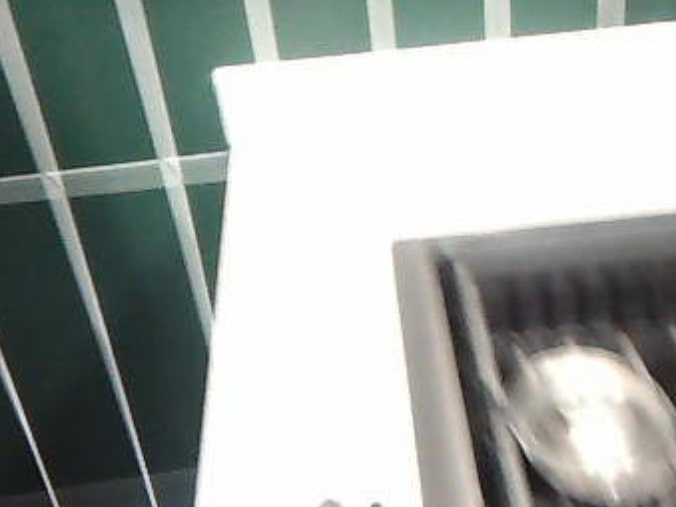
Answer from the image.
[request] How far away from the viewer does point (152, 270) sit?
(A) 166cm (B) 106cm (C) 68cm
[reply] (C) 68cm
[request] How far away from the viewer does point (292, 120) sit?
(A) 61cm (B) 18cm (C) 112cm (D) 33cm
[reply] (A) 61cm
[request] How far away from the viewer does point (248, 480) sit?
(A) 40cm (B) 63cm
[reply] (A) 40cm
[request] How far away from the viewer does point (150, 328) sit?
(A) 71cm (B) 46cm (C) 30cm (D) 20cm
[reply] (A) 71cm
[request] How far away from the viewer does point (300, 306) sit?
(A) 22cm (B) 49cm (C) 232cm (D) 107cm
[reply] (B) 49cm
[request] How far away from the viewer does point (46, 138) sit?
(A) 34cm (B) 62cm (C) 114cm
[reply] (B) 62cm
